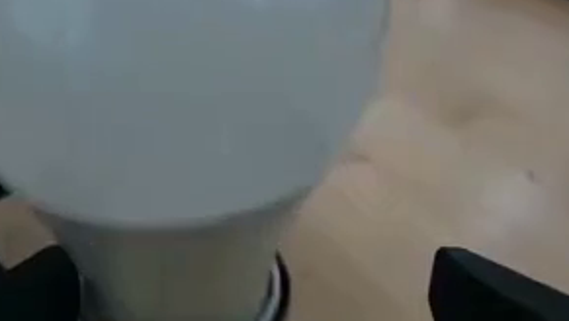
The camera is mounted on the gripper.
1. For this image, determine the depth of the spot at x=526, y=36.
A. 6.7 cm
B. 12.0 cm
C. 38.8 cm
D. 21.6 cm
C. 38.8 cm
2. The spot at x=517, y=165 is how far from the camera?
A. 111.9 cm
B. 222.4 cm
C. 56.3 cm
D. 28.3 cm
D. 28.3 cm
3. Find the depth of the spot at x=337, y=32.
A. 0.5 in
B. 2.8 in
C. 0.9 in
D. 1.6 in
B. 2.8 in
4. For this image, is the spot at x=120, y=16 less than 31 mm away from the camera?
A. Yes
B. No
B. No
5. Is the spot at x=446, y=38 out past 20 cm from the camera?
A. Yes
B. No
A. Yes
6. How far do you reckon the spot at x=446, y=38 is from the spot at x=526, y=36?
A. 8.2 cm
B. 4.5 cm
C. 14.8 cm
B. 4.5 cm
